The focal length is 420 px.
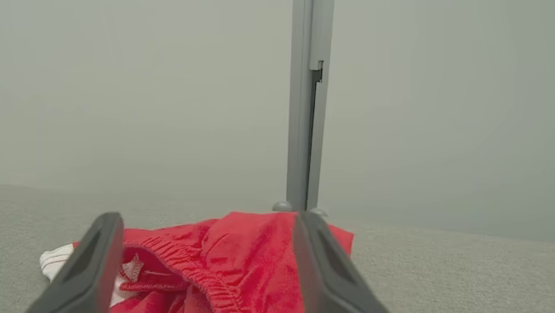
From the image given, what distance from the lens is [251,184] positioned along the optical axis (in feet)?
2.666

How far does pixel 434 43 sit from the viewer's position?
66.7 cm

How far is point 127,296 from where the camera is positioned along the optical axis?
0.888ft

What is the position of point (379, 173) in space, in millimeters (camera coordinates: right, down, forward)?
(166, 30, 744)

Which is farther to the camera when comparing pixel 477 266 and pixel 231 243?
pixel 477 266

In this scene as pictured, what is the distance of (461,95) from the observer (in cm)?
68.1

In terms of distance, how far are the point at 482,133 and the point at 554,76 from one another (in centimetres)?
11.3

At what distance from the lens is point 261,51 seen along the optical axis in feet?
2.398

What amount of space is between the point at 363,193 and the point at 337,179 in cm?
4.9

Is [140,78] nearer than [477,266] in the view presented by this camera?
No

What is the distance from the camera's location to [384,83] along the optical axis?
2.288 feet

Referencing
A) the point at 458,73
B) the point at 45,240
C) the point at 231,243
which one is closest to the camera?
the point at 231,243

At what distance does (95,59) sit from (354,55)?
47.9 centimetres

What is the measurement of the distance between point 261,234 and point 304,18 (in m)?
0.525

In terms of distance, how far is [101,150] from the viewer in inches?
33.40

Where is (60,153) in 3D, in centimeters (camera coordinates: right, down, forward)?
(-48.4, -0.8, 87.1)

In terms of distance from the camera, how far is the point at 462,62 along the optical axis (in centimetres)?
66.8

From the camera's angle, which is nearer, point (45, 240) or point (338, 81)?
point (45, 240)

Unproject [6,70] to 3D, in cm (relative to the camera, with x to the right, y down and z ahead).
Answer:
(-58.2, -19.0, 82.8)

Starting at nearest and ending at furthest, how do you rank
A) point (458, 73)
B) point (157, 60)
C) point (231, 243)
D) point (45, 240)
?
point (231, 243), point (45, 240), point (458, 73), point (157, 60)

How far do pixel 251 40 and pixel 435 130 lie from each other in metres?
0.327

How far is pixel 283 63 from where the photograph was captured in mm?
731

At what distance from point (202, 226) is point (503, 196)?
57.9cm
